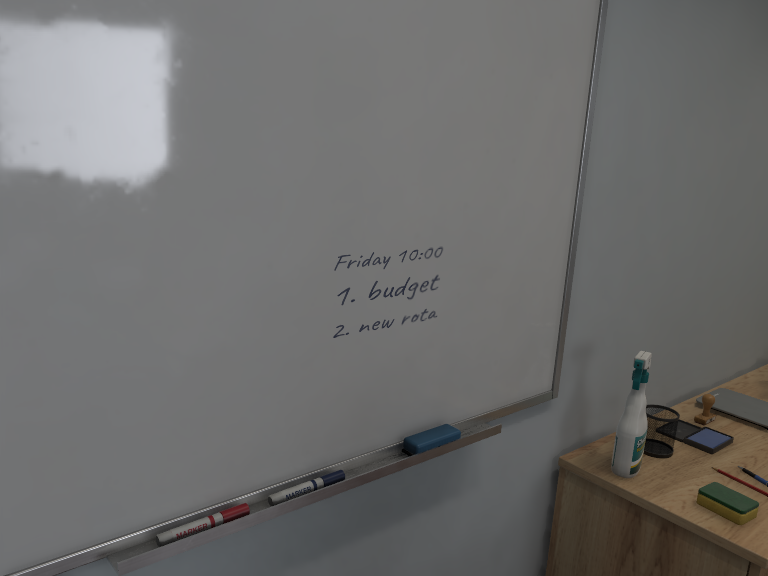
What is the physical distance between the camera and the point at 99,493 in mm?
861

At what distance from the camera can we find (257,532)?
1.053 meters

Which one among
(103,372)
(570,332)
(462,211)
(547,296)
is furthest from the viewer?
(570,332)

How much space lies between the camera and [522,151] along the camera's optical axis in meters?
1.235

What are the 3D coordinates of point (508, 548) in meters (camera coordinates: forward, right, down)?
(1.525, 0.278, 0.581)

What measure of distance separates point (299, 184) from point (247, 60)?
177mm

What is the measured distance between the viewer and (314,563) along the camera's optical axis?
45.15 inches

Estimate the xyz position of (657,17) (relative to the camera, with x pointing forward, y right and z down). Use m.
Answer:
(1.434, 0.573, -0.567)

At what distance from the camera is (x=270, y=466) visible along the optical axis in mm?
1026

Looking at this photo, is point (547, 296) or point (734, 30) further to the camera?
point (734, 30)

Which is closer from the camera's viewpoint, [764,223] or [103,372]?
[103,372]

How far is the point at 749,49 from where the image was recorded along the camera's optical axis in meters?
1.726

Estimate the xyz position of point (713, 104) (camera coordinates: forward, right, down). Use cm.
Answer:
(167.0, 80.5, -44.8)

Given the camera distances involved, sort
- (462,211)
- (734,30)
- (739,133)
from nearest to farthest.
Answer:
1. (462,211)
2. (734,30)
3. (739,133)

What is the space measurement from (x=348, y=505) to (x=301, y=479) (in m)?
0.143

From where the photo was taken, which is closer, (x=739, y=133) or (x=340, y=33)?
(x=340, y=33)

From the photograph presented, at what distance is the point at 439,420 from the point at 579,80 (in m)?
0.691

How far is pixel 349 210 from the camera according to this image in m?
1.014

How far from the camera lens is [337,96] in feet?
3.135

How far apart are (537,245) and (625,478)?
0.554 m

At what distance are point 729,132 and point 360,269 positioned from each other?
1.219 meters

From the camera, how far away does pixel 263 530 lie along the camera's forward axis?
3.477 ft

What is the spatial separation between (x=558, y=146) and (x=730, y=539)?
797 millimetres
